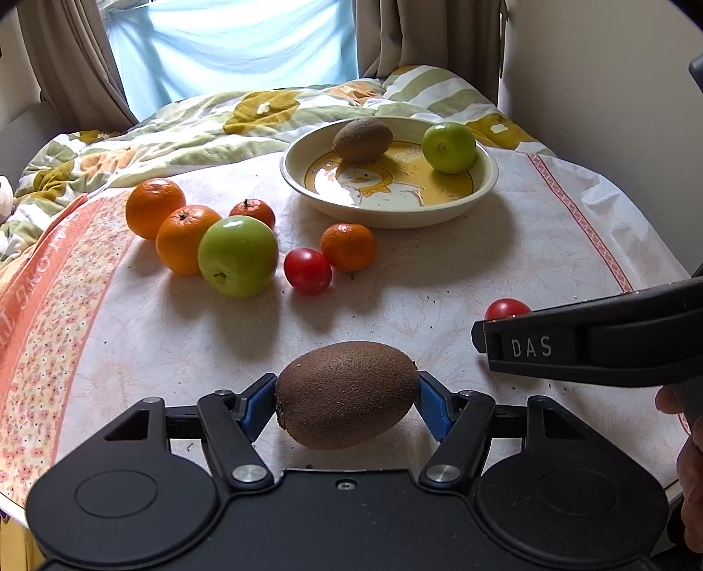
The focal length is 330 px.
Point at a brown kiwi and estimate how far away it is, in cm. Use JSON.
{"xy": [347, 395], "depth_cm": 12.3}
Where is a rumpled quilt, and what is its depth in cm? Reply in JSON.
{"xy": [198, 128], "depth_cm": 88.8}
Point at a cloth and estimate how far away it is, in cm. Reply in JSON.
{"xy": [440, 272], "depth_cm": 22.7}
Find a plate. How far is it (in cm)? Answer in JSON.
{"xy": [382, 211], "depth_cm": 21.6}
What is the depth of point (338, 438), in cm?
12.4
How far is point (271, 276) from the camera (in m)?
0.214
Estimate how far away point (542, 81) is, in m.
0.800
